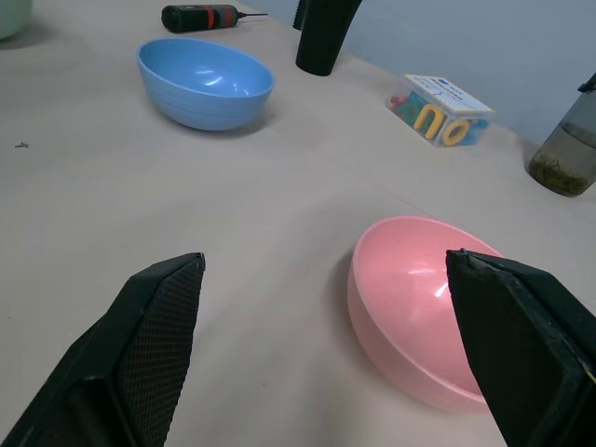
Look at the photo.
true distance the spot at pixel (494, 292) to the spot at pixel (292, 68)	56.2 cm.
the spot at pixel (416, 207) z-depth	37.8 cm.
point-to-point distance the spot at pixel (397, 323)–the spot at pixel (326, 419)	8.6 cm.
Distance (the spot at pixel (416, 207), the spot at pixel (561, 407))	33.4 cm.
estimated depth of the spot at pixel (397, 323)	25.1 cm.
